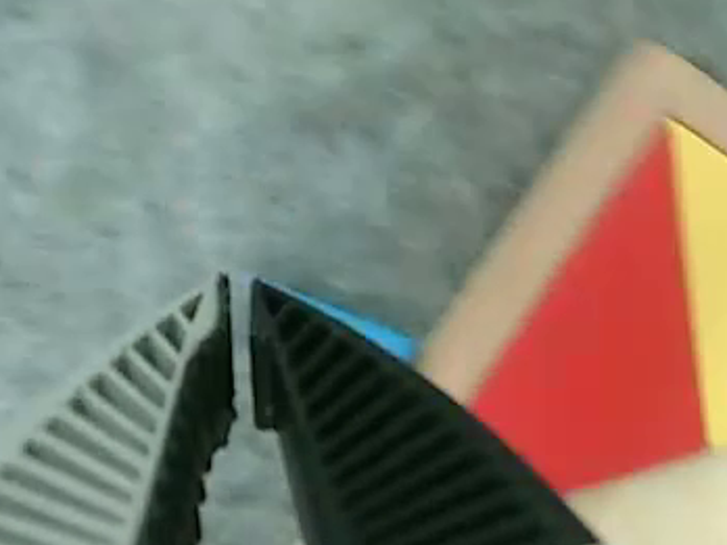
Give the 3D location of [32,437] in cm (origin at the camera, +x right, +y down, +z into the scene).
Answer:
(-3.4, 1.7, 9.7)

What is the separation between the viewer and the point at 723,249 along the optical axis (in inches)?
7.22

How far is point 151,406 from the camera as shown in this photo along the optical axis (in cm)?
10.3

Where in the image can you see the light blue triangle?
[387, 339]

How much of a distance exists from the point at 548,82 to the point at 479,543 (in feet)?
0.36

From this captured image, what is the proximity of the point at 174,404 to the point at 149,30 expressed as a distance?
8.2cm

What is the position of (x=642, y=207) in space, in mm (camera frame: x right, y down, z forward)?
(52, -12, 178)

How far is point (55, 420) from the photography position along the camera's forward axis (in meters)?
0.10

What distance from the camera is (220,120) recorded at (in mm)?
167

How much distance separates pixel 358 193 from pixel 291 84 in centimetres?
2.4

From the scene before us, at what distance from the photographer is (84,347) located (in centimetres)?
17.3

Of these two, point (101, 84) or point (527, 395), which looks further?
point (527, 395)

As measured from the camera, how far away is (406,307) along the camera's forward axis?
0.18 m

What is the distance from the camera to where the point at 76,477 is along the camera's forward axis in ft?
0.30

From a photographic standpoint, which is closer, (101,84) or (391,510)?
(391,510)

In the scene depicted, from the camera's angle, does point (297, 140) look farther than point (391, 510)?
Yes

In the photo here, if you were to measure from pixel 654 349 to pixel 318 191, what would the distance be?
2.82 inches

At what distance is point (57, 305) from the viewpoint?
0.556 ft
